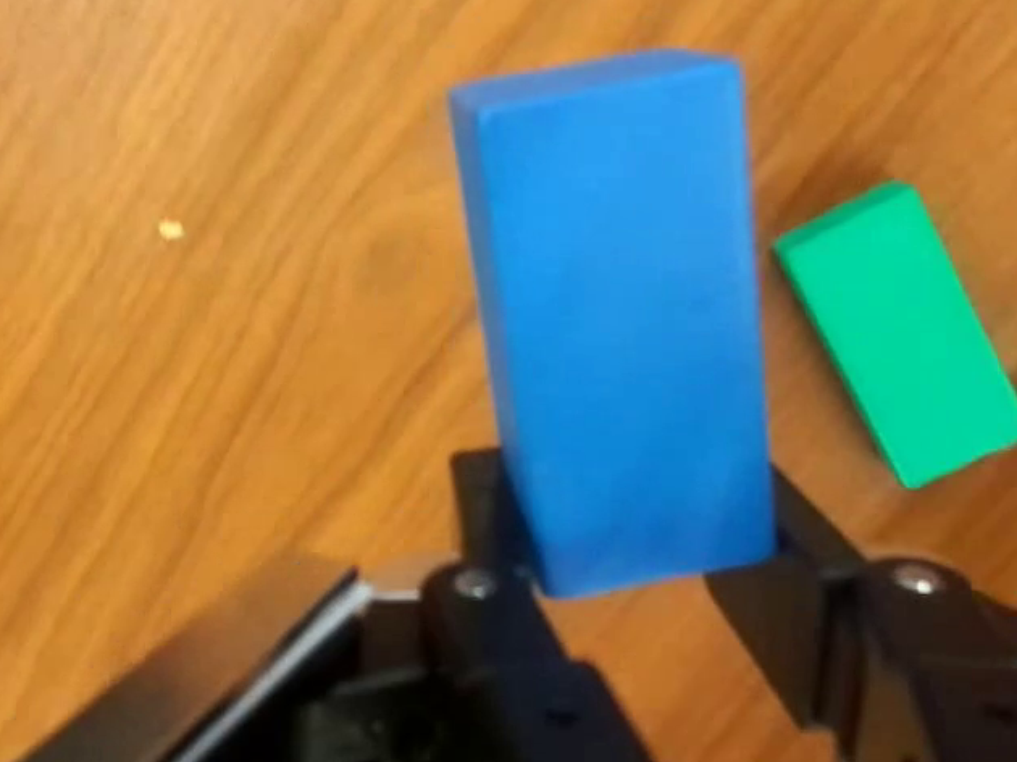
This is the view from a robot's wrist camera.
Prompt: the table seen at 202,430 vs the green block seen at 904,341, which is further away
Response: the table

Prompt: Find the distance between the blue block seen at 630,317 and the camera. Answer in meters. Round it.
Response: 0.14 meters

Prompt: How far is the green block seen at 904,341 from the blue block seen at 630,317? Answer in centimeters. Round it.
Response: 13 centimeters

